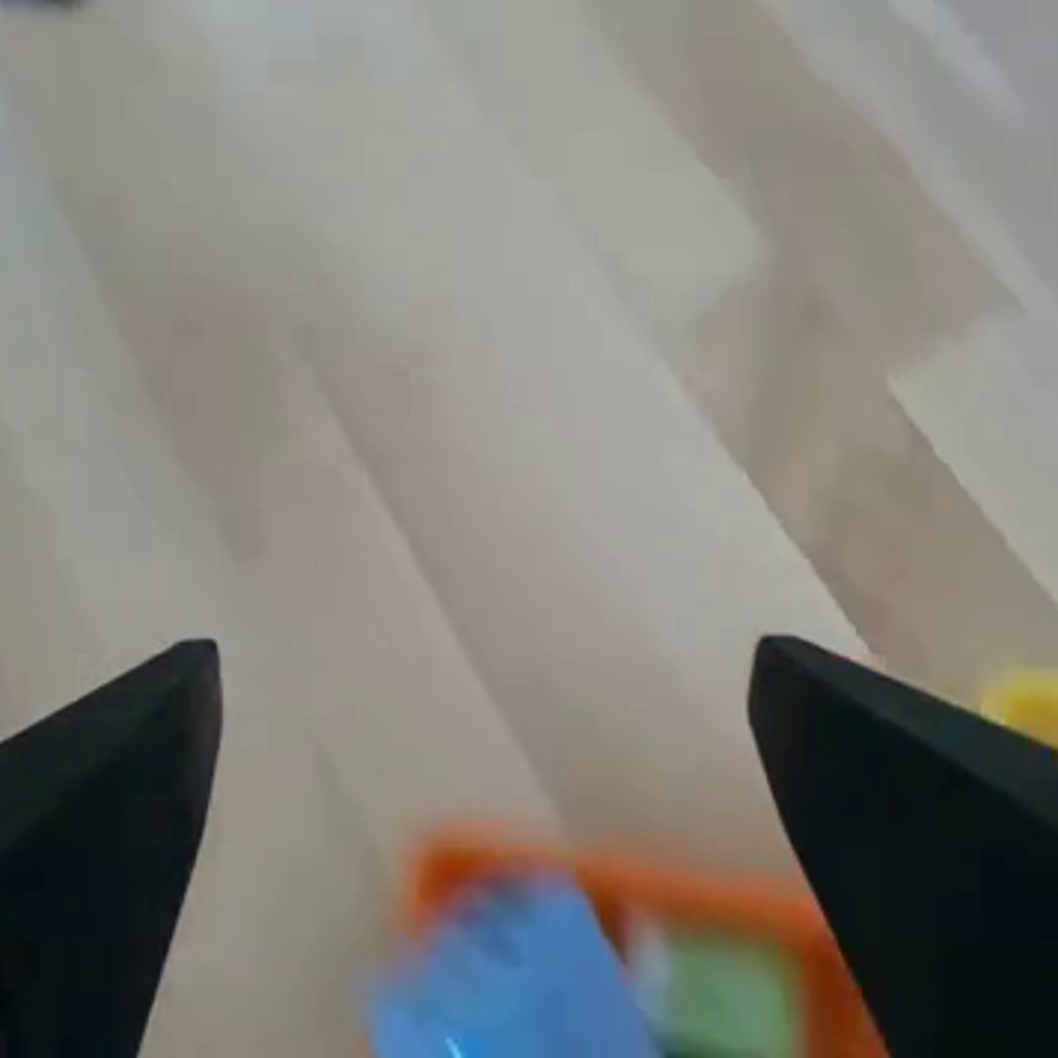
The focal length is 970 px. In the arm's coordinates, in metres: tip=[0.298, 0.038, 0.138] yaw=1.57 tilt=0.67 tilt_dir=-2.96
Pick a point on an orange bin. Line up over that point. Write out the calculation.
Orange bin: at (465, 860)
Spot straight below the gripper: (526, 758)
Error right in the image ≈ -0.012 m
Error up in the image ≈ -0.023 m
Image right, in the arm's axes = (cos(yaw), sin(yaw)) = (cos(1.57), sin(1.57)) = (0.001, 1.000)
Image up, in the arm's axes = (-sin(yaw), cos(yaw)) = (-1.000, 0.001)
Move = error right · image right + error up · image up = -0.012 · (0.001, 1.000) + (-0.023) · (-1.000, 0.001) = (0.023, -0.012) m
Goal = tip + move = (0.298, 0.038) + (0.023, -0.012) = (0.321, 0.026) m
Distance to move = √(0.023² + (-0.012)²) = 0.026 m
Lined up already (within 0.02 m)? 0.026 ≥ 0.02, so no
